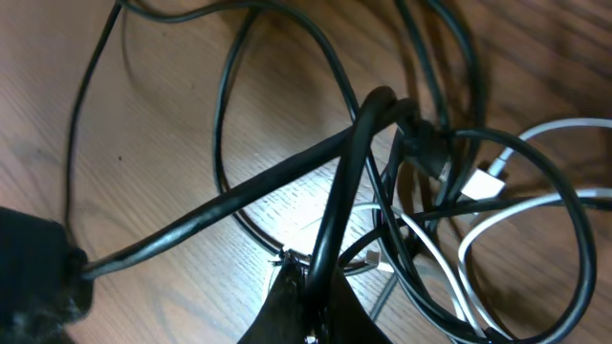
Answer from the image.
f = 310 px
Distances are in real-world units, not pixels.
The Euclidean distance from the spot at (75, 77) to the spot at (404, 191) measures 28 centimetres.
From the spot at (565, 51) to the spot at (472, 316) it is 13 centimetres.
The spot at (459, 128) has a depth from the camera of 15 centimetres.
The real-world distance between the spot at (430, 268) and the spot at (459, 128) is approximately 7 centimetres.
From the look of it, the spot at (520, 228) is 14 centimetres from the camera.
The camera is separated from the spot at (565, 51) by 13 centimetres.
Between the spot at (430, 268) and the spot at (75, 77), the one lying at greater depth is the spot at (75, 77).
